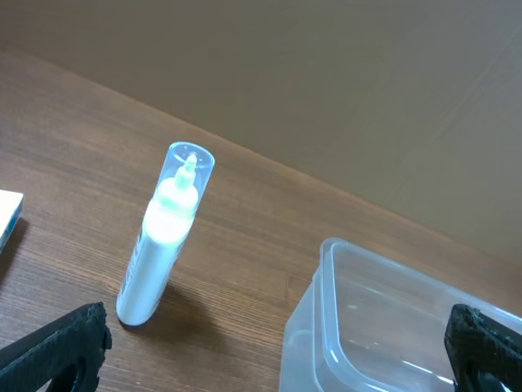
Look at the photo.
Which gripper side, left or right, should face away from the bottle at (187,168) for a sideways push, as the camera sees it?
Right.
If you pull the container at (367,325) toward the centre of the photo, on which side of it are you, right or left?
Left.
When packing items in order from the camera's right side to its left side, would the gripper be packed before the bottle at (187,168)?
Yes.
